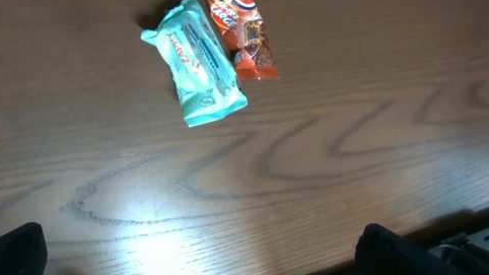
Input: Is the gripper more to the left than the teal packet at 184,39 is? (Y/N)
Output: N
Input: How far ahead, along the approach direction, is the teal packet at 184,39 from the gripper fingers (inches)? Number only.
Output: 9.3
